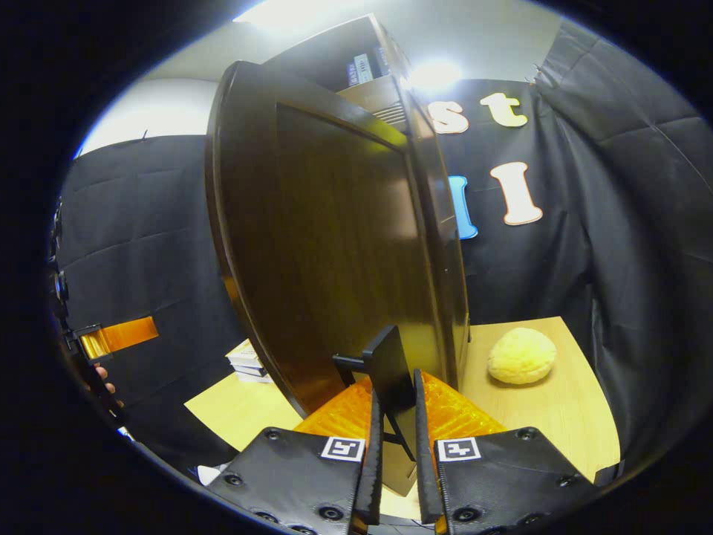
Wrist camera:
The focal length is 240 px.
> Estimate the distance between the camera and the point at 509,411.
12.6 in.
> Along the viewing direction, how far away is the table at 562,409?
9.7 in.
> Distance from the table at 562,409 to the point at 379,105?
27.2 in.
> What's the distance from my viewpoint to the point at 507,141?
27.0 in.
